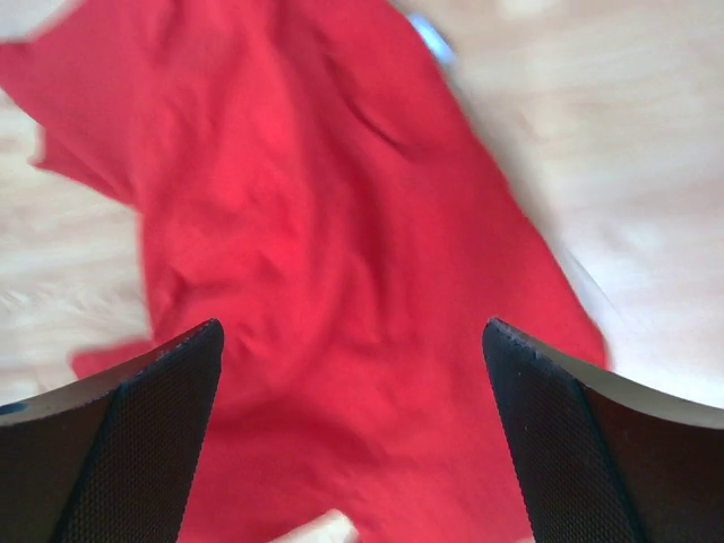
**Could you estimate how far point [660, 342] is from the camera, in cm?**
24.5 centimetres.

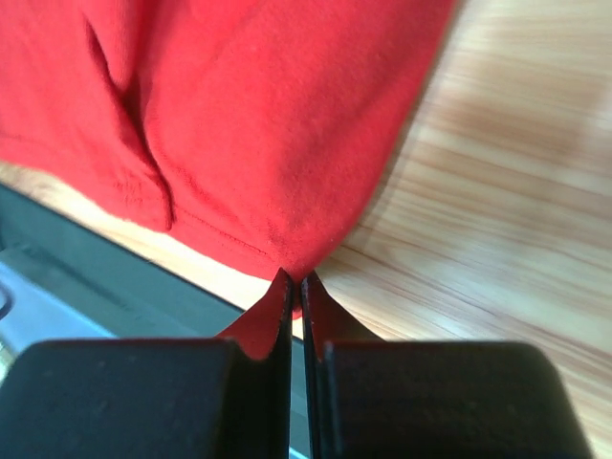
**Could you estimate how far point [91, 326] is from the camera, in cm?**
32.7 centimetres.

